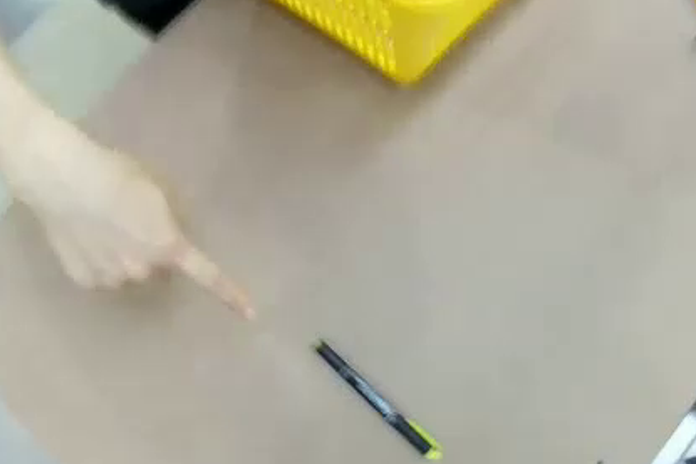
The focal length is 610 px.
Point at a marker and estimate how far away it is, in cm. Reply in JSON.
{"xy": [418, 438], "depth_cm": 47.0}
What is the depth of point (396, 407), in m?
0.480
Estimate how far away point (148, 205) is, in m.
0.380
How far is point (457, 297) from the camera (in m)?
0.490
